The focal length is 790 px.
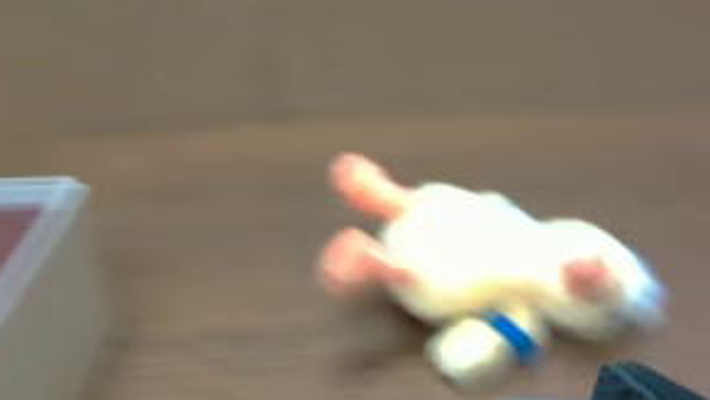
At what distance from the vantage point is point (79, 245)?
37.3 centimetres

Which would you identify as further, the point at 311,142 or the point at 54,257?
the point at 311,142

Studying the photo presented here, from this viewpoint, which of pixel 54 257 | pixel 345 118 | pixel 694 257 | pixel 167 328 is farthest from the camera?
pixel 345 118

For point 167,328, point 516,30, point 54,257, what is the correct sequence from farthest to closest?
1. point 516,30
2. point 167,328
3. point 54,257

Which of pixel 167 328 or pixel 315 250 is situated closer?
pixel 167 328

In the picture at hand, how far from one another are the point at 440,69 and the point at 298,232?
18.8cm

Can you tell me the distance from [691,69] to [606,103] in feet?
0.19

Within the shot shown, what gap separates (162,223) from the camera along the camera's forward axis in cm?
51.8

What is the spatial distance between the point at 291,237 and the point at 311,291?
5.6cm

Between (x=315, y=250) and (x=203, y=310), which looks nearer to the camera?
(x=203, y=310)

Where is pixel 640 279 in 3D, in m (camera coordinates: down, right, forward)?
(0.035, 0.129, 0.406)

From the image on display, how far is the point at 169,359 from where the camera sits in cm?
40.1

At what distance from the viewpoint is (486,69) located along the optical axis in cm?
60.6

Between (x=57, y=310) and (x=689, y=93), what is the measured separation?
46.7cm

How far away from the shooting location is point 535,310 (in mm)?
400

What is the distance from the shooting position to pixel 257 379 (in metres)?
0.39

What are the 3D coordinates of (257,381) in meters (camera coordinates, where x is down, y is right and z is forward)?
(0.086, -0.048, 0.386)

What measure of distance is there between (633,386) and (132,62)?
1.889 ft

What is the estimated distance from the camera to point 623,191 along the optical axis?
52.6 cm

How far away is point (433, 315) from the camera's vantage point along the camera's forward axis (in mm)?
389

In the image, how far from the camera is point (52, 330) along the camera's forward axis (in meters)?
0.34

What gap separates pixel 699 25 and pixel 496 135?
0.15 m

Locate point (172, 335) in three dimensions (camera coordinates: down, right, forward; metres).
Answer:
(0.072, -0.097, 0.418)
